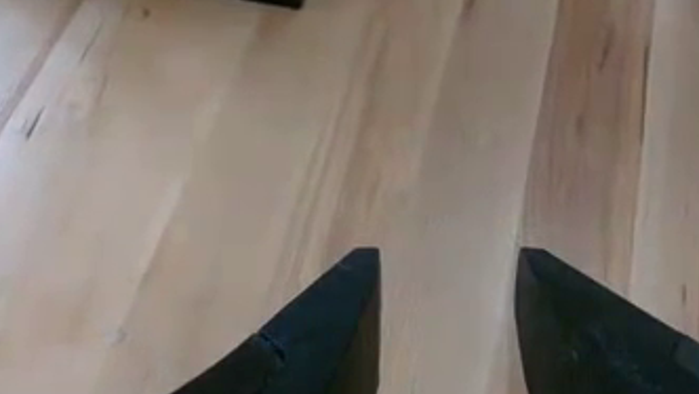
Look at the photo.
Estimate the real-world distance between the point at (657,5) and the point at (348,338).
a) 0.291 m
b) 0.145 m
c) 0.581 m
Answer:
a
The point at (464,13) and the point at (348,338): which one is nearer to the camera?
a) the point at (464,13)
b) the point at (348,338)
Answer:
b
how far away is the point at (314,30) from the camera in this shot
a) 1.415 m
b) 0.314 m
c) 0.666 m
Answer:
b
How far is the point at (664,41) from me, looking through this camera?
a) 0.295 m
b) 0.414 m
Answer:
a
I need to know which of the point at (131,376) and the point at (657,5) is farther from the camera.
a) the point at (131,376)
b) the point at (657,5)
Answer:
b
